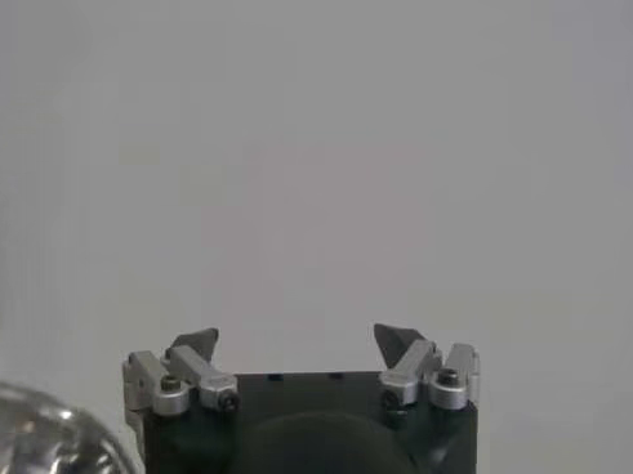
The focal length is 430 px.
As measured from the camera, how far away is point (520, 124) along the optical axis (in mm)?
416

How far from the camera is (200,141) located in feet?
1.410

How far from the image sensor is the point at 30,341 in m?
0.421

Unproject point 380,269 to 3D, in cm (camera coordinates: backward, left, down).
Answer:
(-44.0, -6.5, 3.3)

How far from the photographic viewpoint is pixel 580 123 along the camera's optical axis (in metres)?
0.400

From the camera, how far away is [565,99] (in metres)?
0.404

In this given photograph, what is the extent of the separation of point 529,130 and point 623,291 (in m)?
0.167

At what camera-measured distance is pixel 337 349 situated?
43.6 cm

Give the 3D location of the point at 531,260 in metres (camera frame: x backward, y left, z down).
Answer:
(-0.404, -0.197, 0.022)

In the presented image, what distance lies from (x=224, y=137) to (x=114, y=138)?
114 millimetres

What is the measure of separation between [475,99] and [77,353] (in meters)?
0.476

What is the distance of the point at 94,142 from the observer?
1.386 feet

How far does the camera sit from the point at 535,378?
15.58 inches

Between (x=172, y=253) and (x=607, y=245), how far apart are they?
0.409 meters

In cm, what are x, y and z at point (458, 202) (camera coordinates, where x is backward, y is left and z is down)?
(-43.1, -13.9, -3.4)

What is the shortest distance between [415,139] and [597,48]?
17.3 cm

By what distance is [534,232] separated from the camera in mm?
405

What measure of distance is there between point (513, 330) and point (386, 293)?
120 mm
